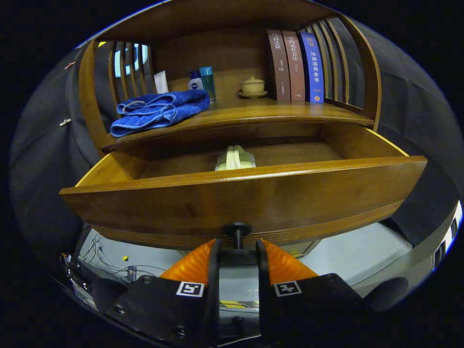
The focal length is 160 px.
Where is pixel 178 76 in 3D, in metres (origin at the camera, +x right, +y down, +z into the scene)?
(-0.194, -0.398, 0.436)

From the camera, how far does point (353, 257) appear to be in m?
0.265

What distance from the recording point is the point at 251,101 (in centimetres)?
36.6

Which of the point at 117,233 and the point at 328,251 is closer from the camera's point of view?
the point at 117,233

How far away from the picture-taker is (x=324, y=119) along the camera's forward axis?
20.2 cm

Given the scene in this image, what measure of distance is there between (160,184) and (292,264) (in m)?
0.120

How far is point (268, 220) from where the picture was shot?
0.445ft

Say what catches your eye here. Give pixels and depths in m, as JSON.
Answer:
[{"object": "towel", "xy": [159, 111], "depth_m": 0.243}, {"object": "table", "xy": [265, 111], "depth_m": 0.247}, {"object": "drawer", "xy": [241, 193], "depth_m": 0.118}, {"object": "knob", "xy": [237, 230], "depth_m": 0.134}]

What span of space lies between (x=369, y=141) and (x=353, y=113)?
3.41 inches

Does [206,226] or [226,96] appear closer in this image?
[206,226]

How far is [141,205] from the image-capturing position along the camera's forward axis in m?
0.129

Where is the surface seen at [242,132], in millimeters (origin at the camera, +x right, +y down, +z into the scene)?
(27, -127, 409)

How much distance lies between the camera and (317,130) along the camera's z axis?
387 mm

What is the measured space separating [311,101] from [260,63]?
0.254 meters

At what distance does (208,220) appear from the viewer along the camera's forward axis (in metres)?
0.136

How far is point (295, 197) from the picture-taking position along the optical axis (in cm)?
11.9

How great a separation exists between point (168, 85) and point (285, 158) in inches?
19.77

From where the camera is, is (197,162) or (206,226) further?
(197,162)
